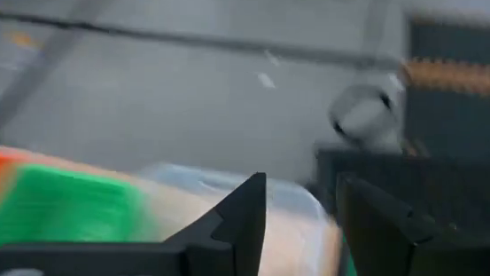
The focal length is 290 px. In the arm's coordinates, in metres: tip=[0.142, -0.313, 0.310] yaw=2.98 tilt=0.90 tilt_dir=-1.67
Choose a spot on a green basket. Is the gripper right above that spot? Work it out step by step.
Green basket: at (64, 206)
Where the gripper would land: (299, 270)
Offset right in the image ≈ -0.189 m
Offset up in the image ≈ 0.027 m
Image right, in the arm's axes = (cos(yaw), sin(yaw)) = (cos(2.98), sin(2.98)) = (-0.987, 0.161)
Image up, in the arm's axes = (-sin(yaw), cos(yaw)) = (-0.161, -0.987)
Move = offset right * image right + offset up * image up = -0.189 * (-0.987, 0.161) + 0.027 * (-0.161, -0.987) = (0.182, -0.057) m
Target = tip + move = (0.142, -0.313) + (0.182, -0.057) = (0.324, -0.370) m
Distance to move = sqrt(0.182^2 + (-0.057)^2) = 0.191 m
Lined up (within 0.02 m)? 0.191 >= 0.02, so no
